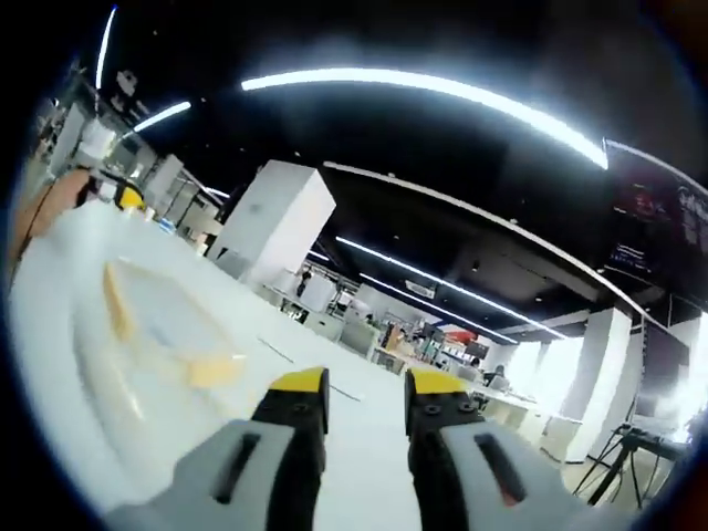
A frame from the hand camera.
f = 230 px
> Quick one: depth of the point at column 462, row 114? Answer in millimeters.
roughly 1699 millimeters
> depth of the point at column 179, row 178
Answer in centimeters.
roughly 454.1 centimeters
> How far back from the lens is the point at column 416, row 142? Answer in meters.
roughly 2.308 meters
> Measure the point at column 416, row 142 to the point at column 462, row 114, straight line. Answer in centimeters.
roughly 69.9 centimeters
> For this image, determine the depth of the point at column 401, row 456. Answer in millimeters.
roughly 266 millimeters
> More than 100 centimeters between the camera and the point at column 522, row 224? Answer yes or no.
yes
